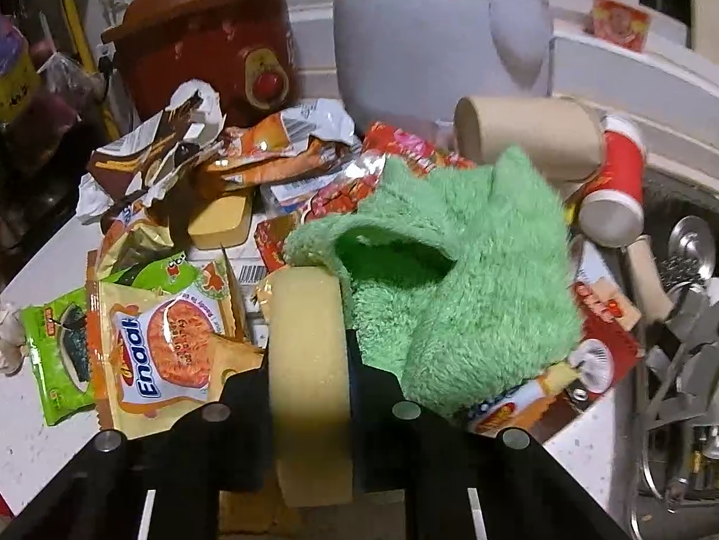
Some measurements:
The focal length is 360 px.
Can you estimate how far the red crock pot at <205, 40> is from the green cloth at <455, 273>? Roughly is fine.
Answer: 32 centimetres
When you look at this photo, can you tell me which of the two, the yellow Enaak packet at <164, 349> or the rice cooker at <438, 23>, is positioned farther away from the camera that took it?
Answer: the rice cooker
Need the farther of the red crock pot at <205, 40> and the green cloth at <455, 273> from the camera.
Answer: the red crock pot
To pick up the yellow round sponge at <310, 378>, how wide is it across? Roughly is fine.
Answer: 2 centimetres
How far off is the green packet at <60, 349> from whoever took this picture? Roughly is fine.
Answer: 18 centimetres
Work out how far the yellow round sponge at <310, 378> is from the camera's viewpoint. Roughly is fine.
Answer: 9 centimetres
